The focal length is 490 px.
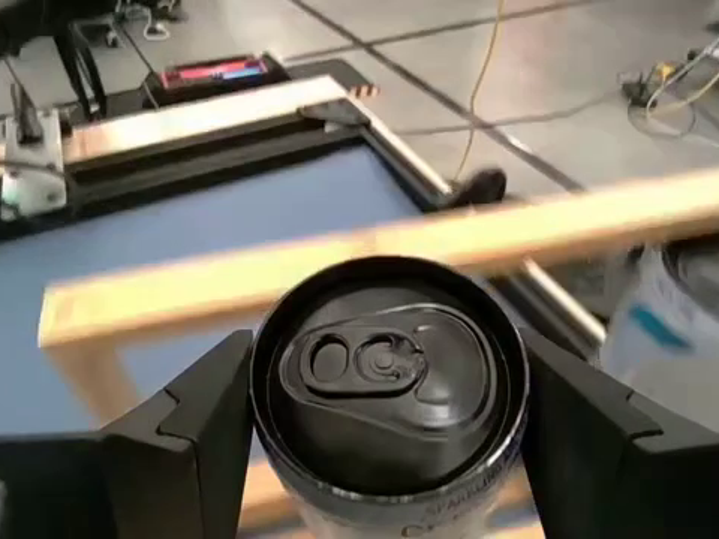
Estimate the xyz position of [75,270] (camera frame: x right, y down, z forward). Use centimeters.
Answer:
(-21.7, 0.1, 35.9)

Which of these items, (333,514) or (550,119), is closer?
(333,514)

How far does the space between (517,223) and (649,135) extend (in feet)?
7.827

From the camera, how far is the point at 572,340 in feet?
1.059

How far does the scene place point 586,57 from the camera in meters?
2.717

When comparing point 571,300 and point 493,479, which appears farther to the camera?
point 571,300

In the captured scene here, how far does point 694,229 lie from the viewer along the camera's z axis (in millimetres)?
169

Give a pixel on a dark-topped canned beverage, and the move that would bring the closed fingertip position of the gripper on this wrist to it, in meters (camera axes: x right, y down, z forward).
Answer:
(373, 367), offset (-0.002, -0.001, -0.021)

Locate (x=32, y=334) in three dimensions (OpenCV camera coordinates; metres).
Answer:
(-0.223, 0.044, 0.316)

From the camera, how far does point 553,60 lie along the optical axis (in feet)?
8.765

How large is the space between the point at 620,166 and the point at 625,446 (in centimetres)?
218.3

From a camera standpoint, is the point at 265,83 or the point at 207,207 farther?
the point at 265,83

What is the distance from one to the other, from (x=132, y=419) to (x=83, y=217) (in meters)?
0.395

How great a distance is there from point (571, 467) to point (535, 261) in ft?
0.294

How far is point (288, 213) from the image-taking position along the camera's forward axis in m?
0.416

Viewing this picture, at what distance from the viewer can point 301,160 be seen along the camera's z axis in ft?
1.534

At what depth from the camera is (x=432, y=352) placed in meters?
0.090

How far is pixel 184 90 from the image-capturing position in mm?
1515
